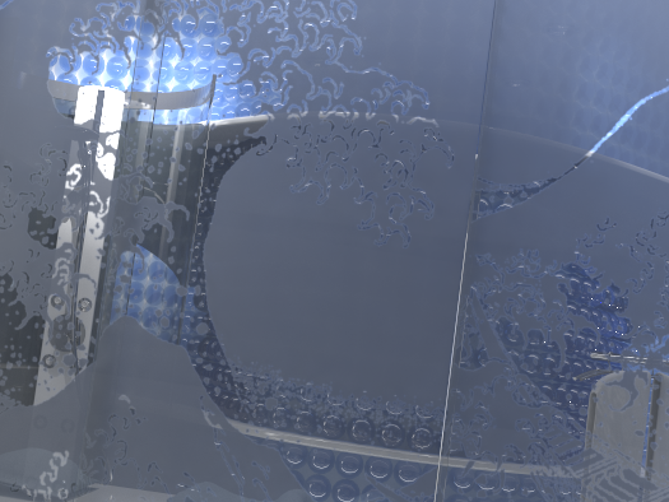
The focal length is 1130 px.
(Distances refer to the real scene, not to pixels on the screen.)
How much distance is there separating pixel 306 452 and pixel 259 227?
0.69 m

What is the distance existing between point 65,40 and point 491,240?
4.76 ft

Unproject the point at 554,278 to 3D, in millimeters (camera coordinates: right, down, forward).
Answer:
(648, 82, 3434)

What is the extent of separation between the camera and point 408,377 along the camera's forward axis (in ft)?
11.2

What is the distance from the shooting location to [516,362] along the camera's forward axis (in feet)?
11.2

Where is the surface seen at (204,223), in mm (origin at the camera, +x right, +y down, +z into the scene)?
(-397, -84, 3437)

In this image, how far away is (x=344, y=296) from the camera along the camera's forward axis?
3.43m

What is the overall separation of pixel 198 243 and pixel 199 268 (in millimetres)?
74

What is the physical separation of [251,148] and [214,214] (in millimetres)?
233

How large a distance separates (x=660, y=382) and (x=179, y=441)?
1.43 metres

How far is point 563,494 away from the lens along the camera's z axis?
11.1ft

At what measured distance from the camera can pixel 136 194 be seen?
3.44 m

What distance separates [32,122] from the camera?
3.47 meters

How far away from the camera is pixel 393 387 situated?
341 centimetres

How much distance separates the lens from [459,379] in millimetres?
3397

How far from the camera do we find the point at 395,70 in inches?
138

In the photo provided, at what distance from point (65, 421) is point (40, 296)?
1.29 feet

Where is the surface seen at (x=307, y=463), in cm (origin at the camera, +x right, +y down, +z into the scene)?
(-8, 64, 338)
